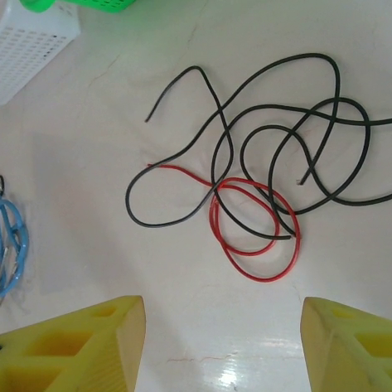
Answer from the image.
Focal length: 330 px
Relative to pixel (262, 331), the looped tube at (9, 241) is further back by 33.6 centimetres.
The camera's distance to pixel (47, 165) comes out to 52.7 centimetres.
Relative to the camera, pixel (116, 70) sits at a depth of 40.8 centimetres.
distance from the looped tube at (9, 241) to pixel (116, 70) is roughly 38.9 centimetres
In the real scene, pixel (327, 21) and pixel (321, 175) are separated by 11.5 centimetres, point to point.
